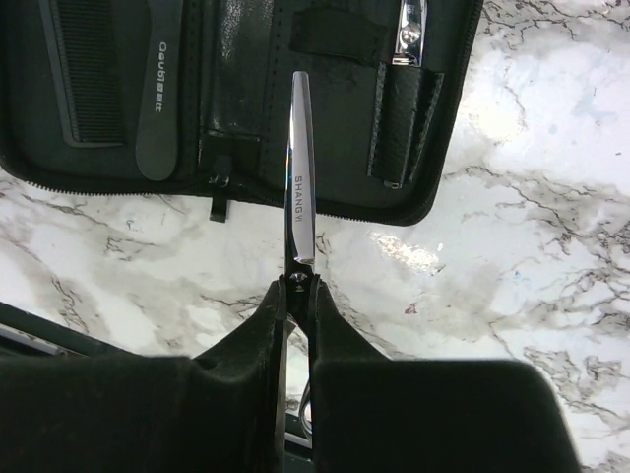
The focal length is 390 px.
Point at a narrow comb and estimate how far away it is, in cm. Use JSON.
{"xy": [77, 25], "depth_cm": 16.5}
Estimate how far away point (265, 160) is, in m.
0.20
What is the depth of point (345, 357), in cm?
7.8
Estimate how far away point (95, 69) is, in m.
0.17
